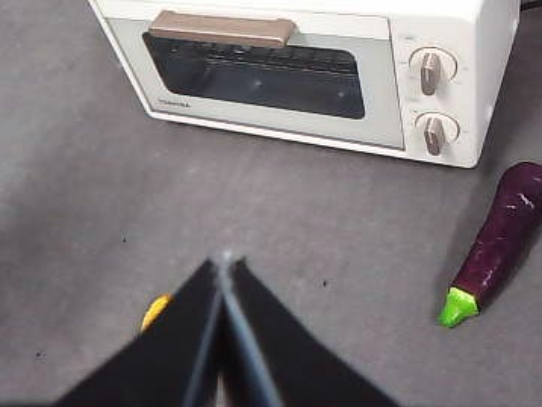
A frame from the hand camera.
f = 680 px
**Question:** distance from camera to the oven at (324, 9), in mm?
**Answer:** 540

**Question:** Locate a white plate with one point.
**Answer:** Not in view.

